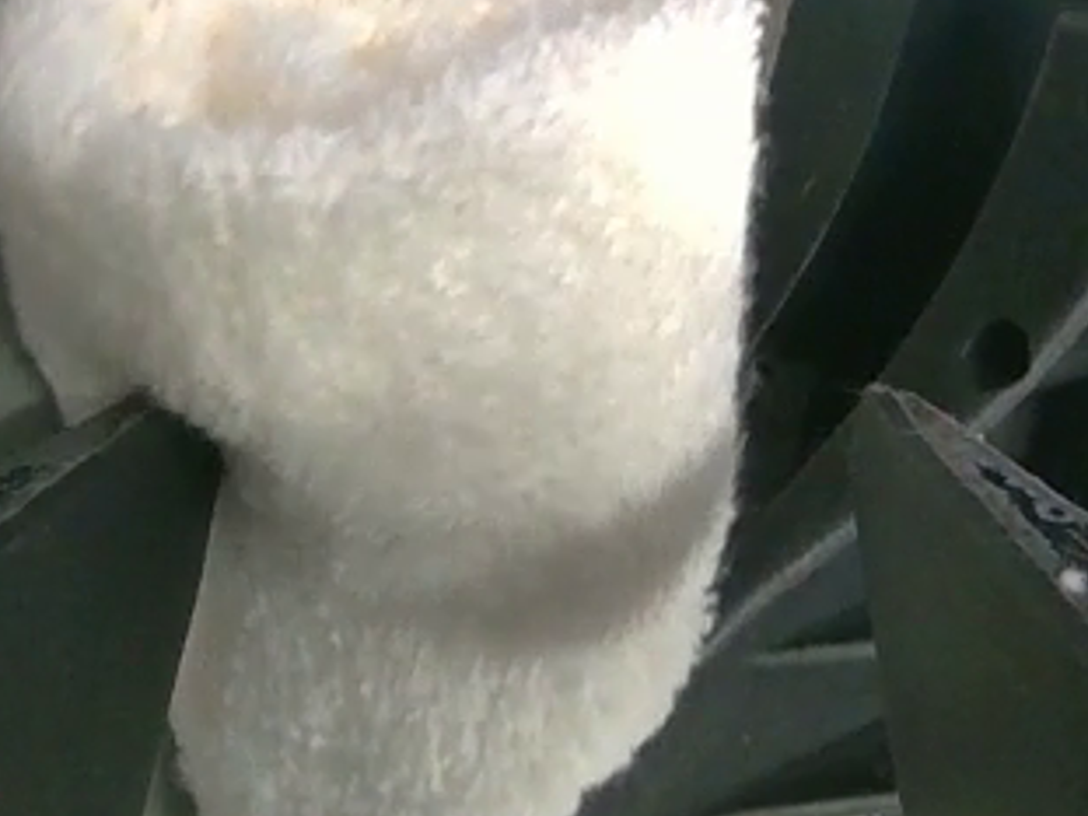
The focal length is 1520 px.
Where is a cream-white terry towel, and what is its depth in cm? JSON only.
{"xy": [369, 89], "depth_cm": 13.6}
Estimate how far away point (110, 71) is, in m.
0.135
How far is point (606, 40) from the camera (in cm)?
13.2
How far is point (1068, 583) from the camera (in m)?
0.094
